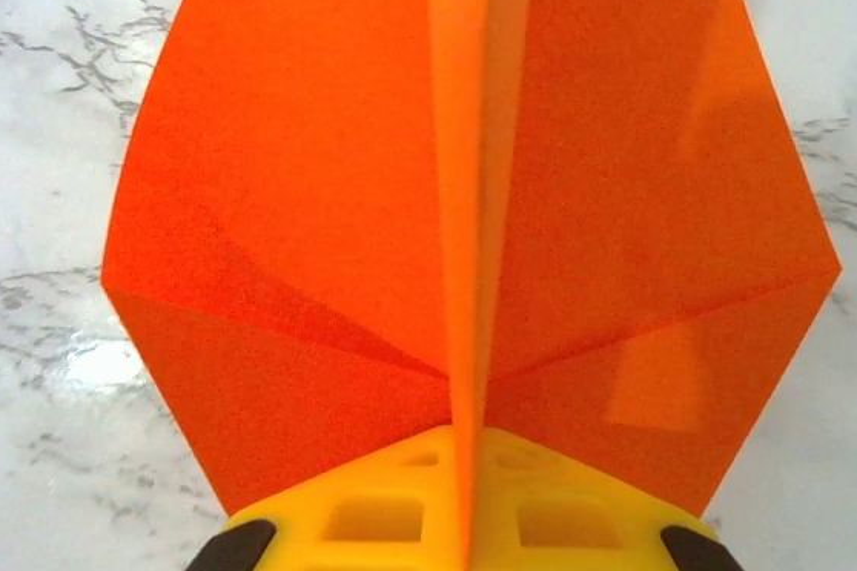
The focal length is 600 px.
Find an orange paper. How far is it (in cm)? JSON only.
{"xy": [318, 203], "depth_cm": 8.3}
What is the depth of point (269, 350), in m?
0.084
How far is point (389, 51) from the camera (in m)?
0.081
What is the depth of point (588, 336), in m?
0.087
